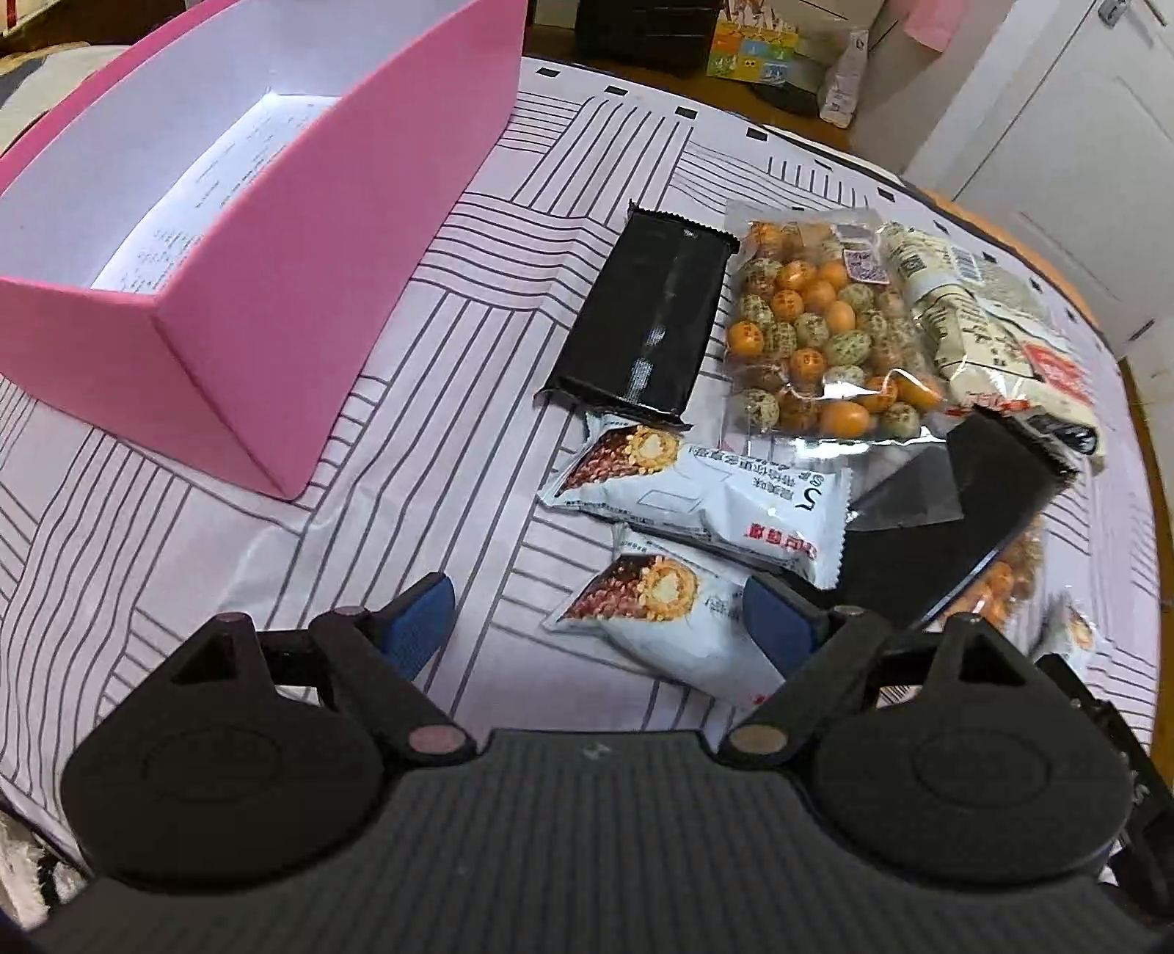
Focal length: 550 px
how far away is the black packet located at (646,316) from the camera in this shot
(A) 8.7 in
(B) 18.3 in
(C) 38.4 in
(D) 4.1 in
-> A
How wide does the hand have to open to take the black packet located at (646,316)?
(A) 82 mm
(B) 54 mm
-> B
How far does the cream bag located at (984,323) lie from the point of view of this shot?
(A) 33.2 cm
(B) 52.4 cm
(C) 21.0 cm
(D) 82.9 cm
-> C
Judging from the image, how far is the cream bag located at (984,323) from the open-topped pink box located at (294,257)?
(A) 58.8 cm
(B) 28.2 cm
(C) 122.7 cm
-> B
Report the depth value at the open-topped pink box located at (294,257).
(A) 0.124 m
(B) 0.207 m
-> A
